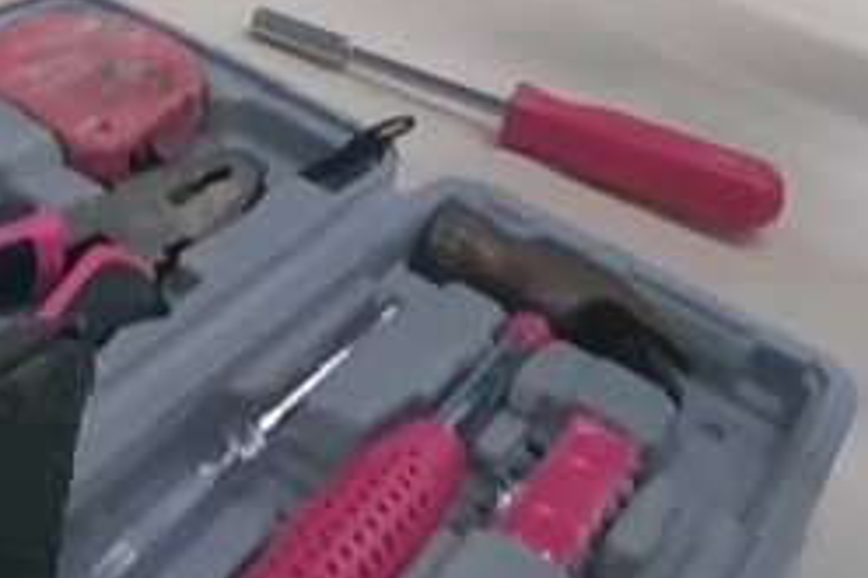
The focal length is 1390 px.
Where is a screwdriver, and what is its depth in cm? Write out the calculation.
Position in the image: (722, 187)
Endpoints: (253, 27), (779, 209)
Size in pixels = √((779 - 253)² + (209 - 27)²) = 557 px
Physical size ≈ 17.2 cm
Distance = focal length × physical size / size in pixels = 1390 × 17.2 / 557 = 42.9 cm
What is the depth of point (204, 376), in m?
0.269
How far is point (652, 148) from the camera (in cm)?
40.9
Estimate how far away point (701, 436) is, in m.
0.308
